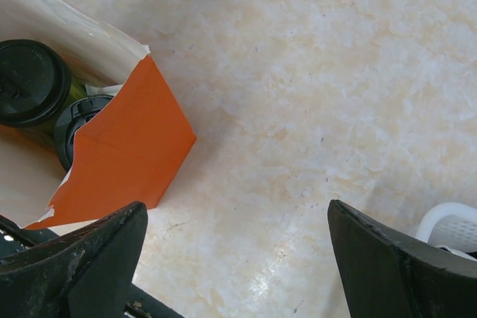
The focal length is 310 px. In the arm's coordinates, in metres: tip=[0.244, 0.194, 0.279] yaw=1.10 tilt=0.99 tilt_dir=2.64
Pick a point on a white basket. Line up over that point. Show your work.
White basket: pixel (469, 229)
Spot straight below the gripper: (230, 203)
Gap right in the image ~ 0.264 m
Gap up in the image ~ -0.026 m
Image right, in the arm's axes = (cos(yaw), sin(yaw)) = (cos(1.10), sin(1.10)) = (0.454, 0.891)
Image up, in the arm's axes = (-sin(yaw), cos(yaw)) = (-0.891, 0.454)
Move = gap right * image right + gap up * image up = 0.264 * (0.454, 0.891) + (-0.026) * (-0.891, 0.454) = (0.143, 0.223) m
New position = tip + move = (0.244, 0.194) + (0.143, 0.223) = (0.387, 0.417) m
Length of the move = sqrt(0.143**2 + 0.223**2) = 0.265 m
Lined up before moving (within 0.02 m)? 0.265 >= 0.02, so no
